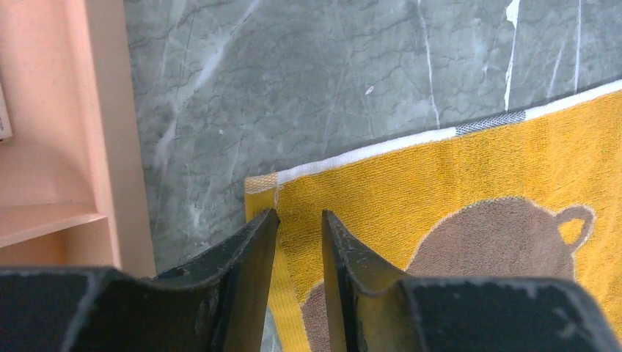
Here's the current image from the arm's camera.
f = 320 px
Comparing how far the surface at (455,170) and the surface at (601,269) are from the camera, the farther is the surface at (601,269).
In camera coordinates, the surface at (561,72) has a depth of 18.2 cm.
The distance from the camera to the surface at (378,180) is 16.5 cm.
As the crow flies, the surface at (199,141) to the surface at (340,60) is 7.5 cm.
The distance of the surface at (266,61) from the surface at (455,170) is about 11.7 cm.
The depth of the surface at (199,141) is 13.9 cm.
